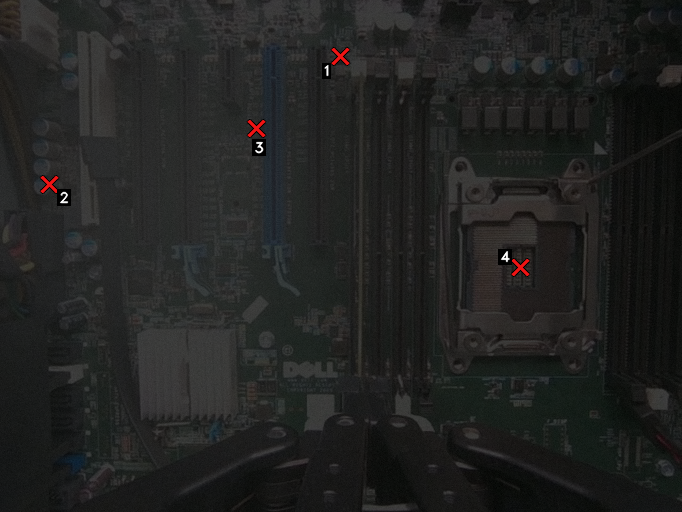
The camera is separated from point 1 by 20.0 centimeters.
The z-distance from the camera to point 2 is 19.6 centimeters.
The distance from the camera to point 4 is 20.1 centimeters.
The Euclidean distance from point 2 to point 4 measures 22.7 centimeters.
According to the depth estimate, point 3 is 20.2 centimeters from the camera.
